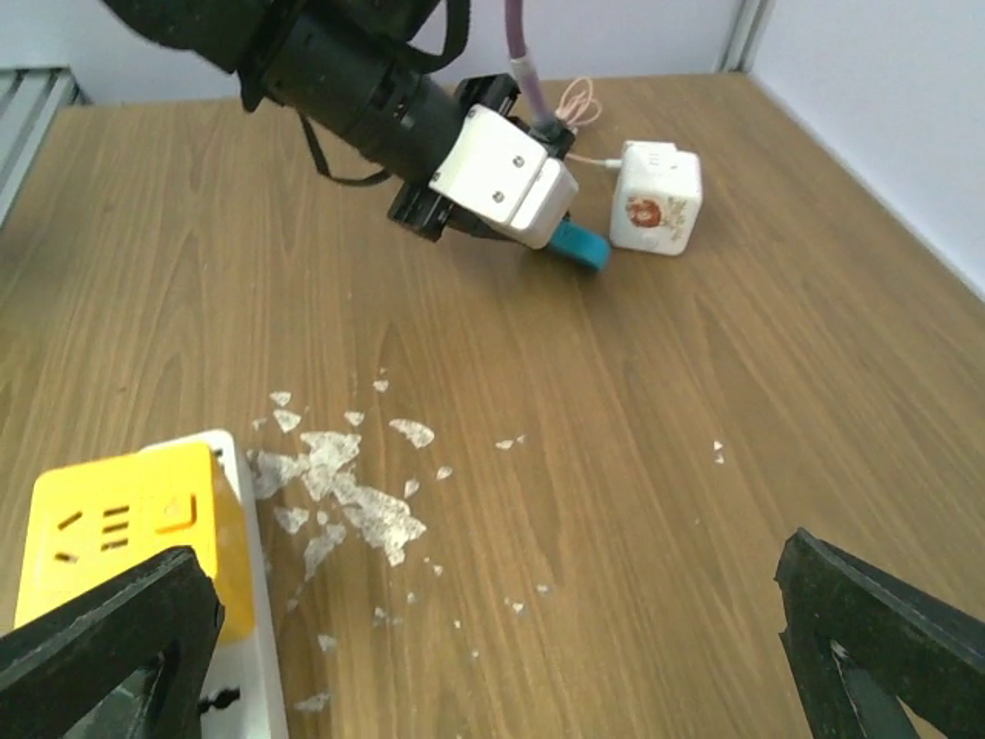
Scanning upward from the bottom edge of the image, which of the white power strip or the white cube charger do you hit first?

the white power strip

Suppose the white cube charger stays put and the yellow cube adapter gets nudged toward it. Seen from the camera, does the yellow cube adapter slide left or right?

right

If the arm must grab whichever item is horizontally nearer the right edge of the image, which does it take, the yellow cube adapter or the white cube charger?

the white cube charger

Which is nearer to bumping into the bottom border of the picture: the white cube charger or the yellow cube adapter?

the yellow cube adapter

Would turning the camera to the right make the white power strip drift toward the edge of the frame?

yes

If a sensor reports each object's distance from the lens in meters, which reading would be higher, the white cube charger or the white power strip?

the white cube charger

